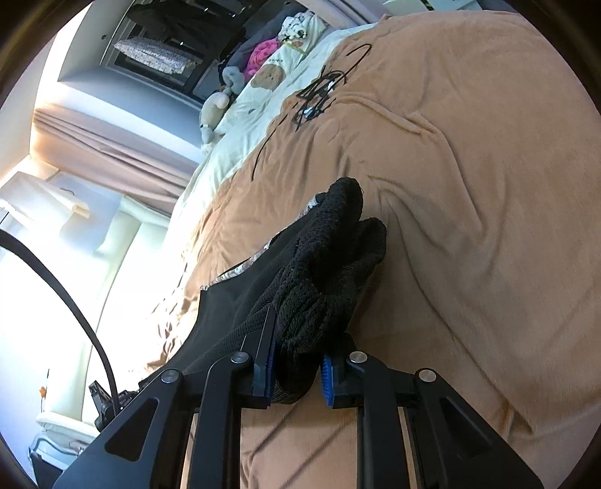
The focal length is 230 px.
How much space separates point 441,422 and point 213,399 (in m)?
0.064

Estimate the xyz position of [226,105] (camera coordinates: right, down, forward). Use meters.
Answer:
(-0.386, -0.803, 1.081)

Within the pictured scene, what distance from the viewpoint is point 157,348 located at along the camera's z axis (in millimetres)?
711

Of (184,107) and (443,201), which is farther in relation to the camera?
(184,107)

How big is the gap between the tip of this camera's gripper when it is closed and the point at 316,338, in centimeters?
4.0

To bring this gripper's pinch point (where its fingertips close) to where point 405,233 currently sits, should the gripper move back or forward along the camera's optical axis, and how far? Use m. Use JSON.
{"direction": "forward", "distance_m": 0.066}

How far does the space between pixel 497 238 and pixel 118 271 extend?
5.249 ft

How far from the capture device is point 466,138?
0.550ft

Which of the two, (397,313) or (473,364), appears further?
(397,313)

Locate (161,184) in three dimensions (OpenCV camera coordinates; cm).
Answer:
(-82.4, -42.1, 125.1)

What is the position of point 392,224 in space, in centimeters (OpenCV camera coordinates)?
(8.8, -2.7, 21.0)

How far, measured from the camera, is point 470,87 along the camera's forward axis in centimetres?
17.1

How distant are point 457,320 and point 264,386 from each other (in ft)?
0.417

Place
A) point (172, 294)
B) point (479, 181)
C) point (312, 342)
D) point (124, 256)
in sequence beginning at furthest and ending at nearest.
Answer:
point (124, 256)
point (172, 294)
point (479, 181)
point (312, 342)

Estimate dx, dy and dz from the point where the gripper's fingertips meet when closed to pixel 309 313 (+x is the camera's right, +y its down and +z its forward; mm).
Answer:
(4, -13, -34)

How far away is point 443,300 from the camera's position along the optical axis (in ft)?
0.461

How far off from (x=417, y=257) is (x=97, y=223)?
1.691 metres

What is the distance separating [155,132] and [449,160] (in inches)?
55.81

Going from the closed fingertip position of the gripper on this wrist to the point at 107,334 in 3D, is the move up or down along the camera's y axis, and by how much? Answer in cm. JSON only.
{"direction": "down", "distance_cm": 39.4}

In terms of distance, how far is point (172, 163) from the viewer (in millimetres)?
1206

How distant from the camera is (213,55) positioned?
3.936 feet

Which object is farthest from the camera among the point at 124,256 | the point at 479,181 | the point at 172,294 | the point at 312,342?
the point at 124,256

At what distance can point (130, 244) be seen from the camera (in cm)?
127.6

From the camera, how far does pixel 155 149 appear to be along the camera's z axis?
111.6cm

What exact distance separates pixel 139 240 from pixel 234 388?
1.612 m

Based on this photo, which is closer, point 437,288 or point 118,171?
point 437,288

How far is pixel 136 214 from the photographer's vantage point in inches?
51.69
